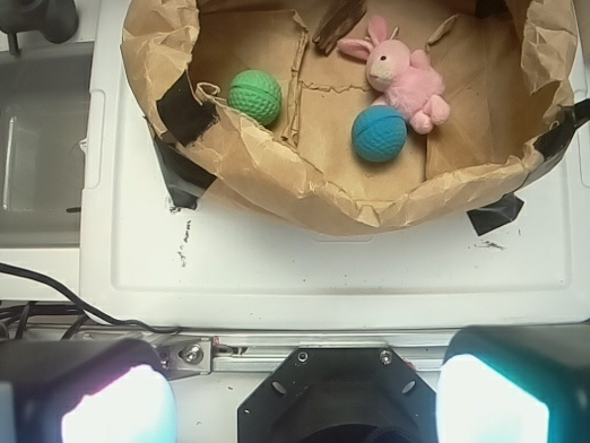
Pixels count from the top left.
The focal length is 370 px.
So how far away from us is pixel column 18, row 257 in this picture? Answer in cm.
29.3 cm
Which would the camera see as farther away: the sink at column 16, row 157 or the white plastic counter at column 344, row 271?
the sink
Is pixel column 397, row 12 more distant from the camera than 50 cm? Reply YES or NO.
NO
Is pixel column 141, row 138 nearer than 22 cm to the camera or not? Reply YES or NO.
NO
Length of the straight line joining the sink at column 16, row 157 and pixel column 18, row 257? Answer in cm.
14.6 cm
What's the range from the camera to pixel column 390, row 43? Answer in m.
0.271 m
